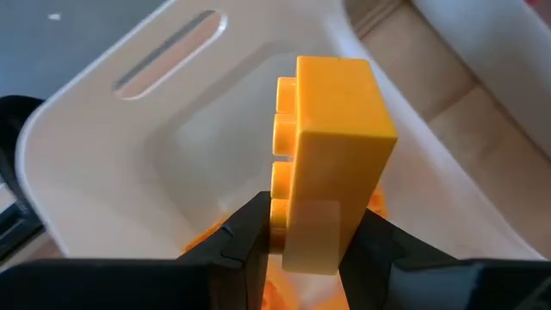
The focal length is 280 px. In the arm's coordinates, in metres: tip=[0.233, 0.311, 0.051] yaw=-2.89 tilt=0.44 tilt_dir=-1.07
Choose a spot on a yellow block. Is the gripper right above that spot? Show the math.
Yellow block: pixel (331, 164)
Going straight down, the gripper lands at: (303, 206)
Offset right in the picture ≈ 0.008 m
Offset up in the picture ≈ 0.015 m
Picture right, in the arm's axes = (cos(yaw), sin(yaw)) = (cos(-2.89), sin(-2.89)) = (-0.969, -0.249)
Picture up, in the arm's axes = (-sin(yaw), cos(yaw)) = (0.249, -0.969)
Move = offset right × picture right + offset up × picture up = 0.008 × (-0.969, -0.249) + 0.015 × (0.249, -0.969) = (-0.004, -0.017) m
New position = tip + move = (0.233, 0.311) + (-0.004, -0.017) = (0.229, 0.294) m
Distance to move = √((-0.004)² + (-0.017)²) = 0.017 m
Lined up (within 0.02 m)? 0.017 < 0.02, so yes
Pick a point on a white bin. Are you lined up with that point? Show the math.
White bin: pixel (111, 147)
Going straight down, the gripper lands at: (303, 206)
Offset right in the picture ≈ -0.100 m
Offset up in the picture ≈ 0.028 m
Picture right, in the arm's axes = (cos(yaw), sin(yaw)) = (cos(-2.89), sin(-2.89)) = (-0.969, -0.249)
Picture up, in the arm's axes = (-sin(yaw), cos(yaw)) = (0.249, -0.969)
Move = offset right × picture right + offset up × picture up = -0.100 × (-0.969, -0.249) + 0.028 × (0.249, -0.969) = (0.104, -0.002) m
New position = tip + move = (0.233, 0.311) + (0.104, -0.002) = (0.337, 0.309) m
Distance to move = √(0.104² + (-0.002)²) = 0.104 m
Lined up (within 0.02 m)? 0.104 ≥ 0.02, so no
